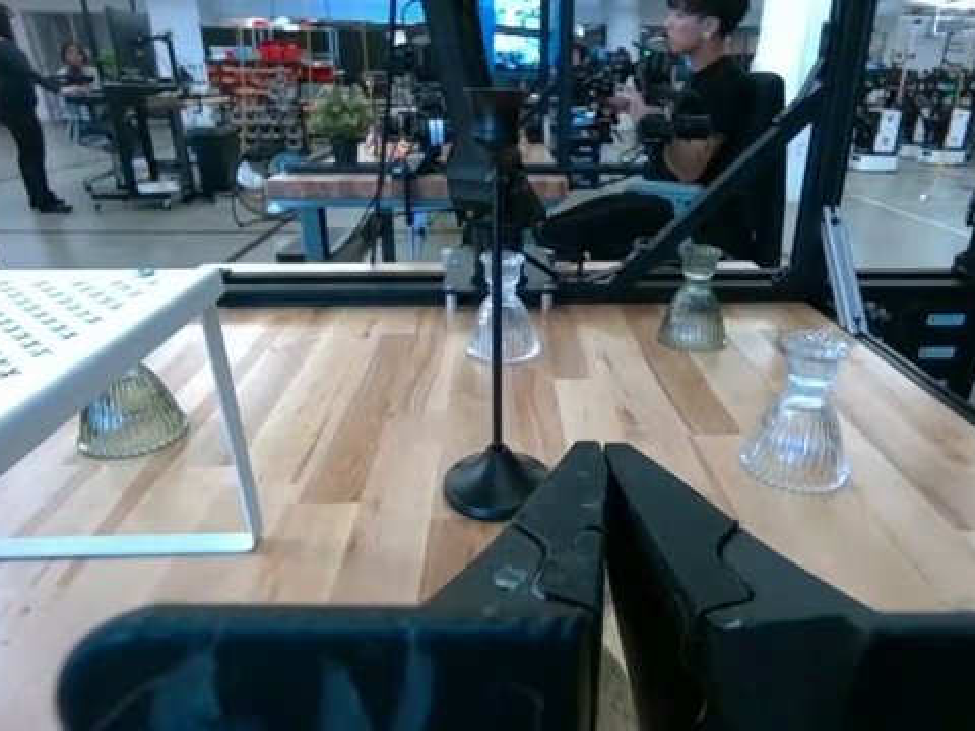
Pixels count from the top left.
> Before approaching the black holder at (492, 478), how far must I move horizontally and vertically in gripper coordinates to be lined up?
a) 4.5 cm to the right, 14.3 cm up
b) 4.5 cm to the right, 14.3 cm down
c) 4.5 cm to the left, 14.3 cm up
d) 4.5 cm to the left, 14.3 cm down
d
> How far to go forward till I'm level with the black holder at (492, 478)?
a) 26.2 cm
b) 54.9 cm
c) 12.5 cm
a
